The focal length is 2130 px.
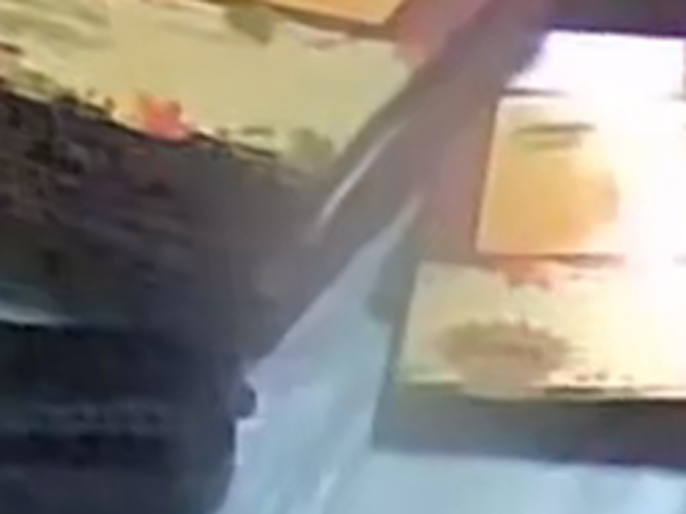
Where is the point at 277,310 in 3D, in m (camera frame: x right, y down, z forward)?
(-0.015, 0.012, 0.489)

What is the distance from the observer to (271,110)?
1.555 feet

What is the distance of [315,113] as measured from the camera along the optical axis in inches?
18.55

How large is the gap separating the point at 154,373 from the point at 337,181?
58 millimetres

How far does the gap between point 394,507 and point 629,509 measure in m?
0.049

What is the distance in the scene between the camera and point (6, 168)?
0.494 m

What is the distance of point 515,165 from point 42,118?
0.124m

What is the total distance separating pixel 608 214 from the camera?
504 millimetres

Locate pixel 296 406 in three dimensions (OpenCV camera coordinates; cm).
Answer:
(-1.0, 3.2, 46.5)

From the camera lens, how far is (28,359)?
454 millimetres

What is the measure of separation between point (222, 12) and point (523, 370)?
0.378ft

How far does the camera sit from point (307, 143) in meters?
0.464

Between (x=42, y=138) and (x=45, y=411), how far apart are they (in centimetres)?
6.9

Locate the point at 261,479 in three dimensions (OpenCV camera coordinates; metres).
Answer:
(-0.017, 0.046, 0.442)

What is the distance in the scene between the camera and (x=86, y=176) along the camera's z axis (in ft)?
1.597

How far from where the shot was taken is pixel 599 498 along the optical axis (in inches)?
17.44

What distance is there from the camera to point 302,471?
0.446m
